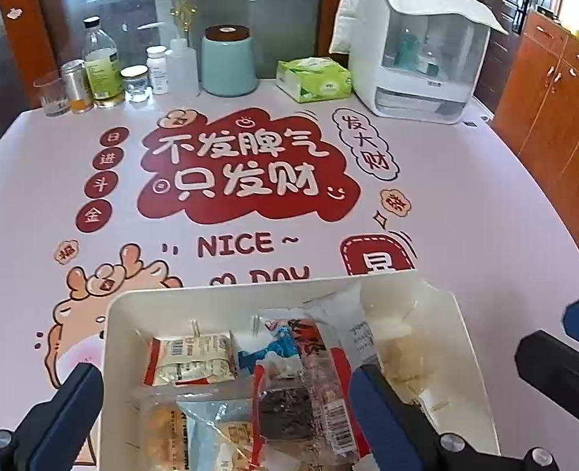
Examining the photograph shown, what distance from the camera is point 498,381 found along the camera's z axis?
1.145 ft

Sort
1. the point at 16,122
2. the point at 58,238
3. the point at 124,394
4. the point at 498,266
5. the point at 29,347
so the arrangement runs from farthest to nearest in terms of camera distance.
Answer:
the point at 16,122, the point at 498,266, the point at 58,238, the point at 29,347, the point at 124,394

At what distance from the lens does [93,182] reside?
481mm

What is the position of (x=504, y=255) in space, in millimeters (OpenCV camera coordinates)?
(340, 20, 482)

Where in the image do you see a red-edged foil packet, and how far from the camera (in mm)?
(193, 359), 295 mm

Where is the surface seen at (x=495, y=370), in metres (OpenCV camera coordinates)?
(0.261, 0.151, 0.359)

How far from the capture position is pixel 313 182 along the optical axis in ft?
1.708

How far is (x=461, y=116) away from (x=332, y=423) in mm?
728

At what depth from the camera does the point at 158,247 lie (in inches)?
16.28

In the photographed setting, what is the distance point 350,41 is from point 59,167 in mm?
619

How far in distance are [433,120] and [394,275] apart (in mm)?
530

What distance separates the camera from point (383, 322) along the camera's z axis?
375 millimetres

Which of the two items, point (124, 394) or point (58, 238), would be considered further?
point (58, 238)

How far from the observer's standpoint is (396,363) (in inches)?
12.55

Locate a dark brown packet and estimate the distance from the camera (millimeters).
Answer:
(285,411), 226 millimeters

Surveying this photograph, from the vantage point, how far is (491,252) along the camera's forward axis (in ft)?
1.578

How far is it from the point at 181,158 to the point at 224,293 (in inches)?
12.27

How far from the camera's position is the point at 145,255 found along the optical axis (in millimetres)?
402

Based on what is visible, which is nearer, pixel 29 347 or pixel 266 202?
pixel 29 347
